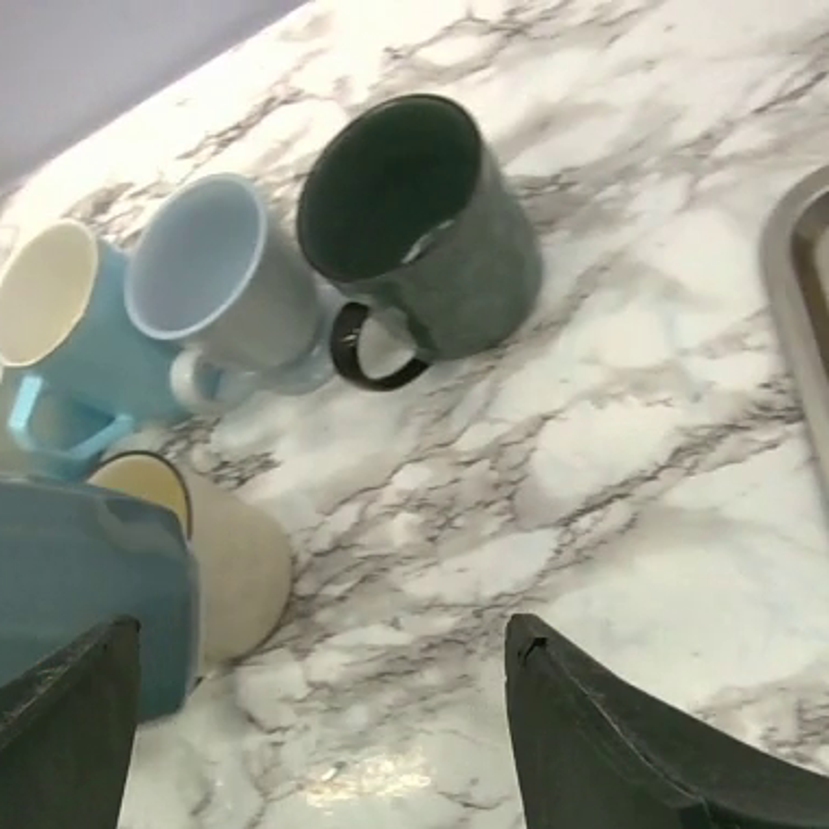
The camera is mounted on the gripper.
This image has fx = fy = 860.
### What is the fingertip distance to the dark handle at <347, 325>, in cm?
23.7 cm

